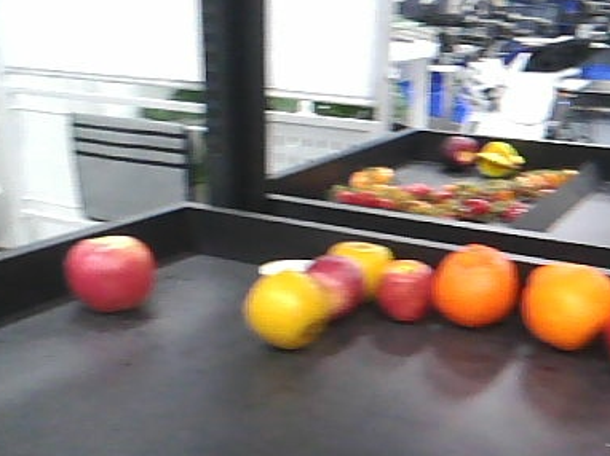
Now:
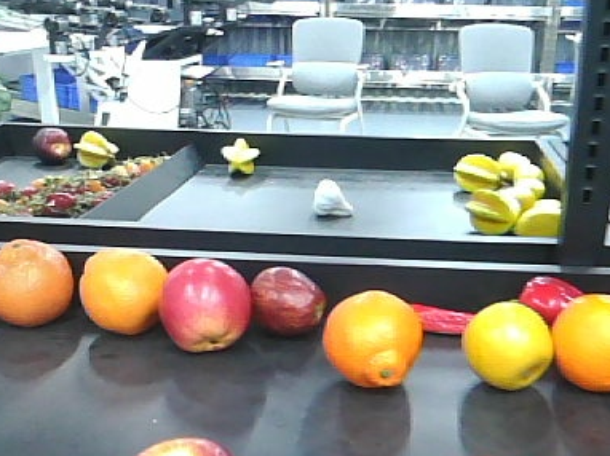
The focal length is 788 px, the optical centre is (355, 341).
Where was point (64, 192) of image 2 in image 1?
[480, 199]
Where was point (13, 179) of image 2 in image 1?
[426, 182]
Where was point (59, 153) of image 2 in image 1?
[464, 161]
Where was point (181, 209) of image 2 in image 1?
[591, 225]
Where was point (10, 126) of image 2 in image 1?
[423, 133]
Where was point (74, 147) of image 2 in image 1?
[478, 156]
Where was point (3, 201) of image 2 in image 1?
[425, 203]
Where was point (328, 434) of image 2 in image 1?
out of view
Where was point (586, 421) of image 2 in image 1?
out of view
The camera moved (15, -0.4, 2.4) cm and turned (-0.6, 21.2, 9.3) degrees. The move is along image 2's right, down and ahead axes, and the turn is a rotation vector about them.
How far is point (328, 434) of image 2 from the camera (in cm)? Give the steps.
Match in image 1: out of view, so can't triangulate
Depth: about 68.5 cm
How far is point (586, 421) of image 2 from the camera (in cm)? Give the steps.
Match in image 1: out of view, so can't triangulate
Depth: about 71.1 cm
